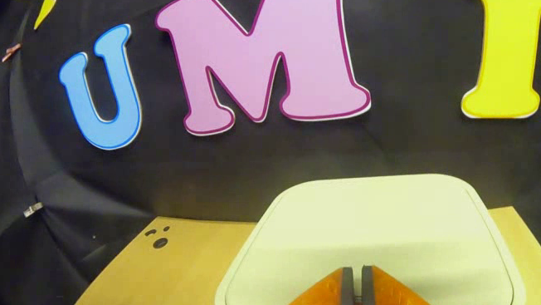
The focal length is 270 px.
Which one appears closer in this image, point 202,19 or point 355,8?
point 355,8

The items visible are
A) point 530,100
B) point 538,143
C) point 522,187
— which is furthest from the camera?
point 522,187

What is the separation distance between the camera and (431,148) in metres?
0.391

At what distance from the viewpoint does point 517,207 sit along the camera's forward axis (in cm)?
39.5

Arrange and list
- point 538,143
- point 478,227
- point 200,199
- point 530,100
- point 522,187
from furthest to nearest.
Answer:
point 200,199, point 522,187, point 538,143, point 530,100, point 478,227

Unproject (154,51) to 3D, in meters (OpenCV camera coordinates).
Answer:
(-0.234, -0.209, 0.437)

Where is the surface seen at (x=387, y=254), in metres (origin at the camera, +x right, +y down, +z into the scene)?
(0.071, 0.075, 0.147)

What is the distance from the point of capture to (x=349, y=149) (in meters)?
0.440

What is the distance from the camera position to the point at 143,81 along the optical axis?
478mm

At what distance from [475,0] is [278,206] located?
40.0 cm

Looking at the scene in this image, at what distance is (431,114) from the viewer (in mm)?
358

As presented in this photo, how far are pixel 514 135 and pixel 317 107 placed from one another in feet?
1.166

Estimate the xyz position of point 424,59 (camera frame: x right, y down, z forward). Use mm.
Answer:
(209, -158, 316)

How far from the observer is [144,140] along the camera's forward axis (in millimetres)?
567

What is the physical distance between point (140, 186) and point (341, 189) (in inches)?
25.25

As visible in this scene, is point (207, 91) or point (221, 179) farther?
point (221, 179)

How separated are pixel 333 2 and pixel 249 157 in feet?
1.114

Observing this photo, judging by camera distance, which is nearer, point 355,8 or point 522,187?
point 355,8

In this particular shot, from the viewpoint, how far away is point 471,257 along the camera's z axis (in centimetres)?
11.7

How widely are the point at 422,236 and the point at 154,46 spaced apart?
0.520m

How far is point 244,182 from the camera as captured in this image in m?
0.568

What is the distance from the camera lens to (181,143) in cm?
54.1

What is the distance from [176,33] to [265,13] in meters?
0.167
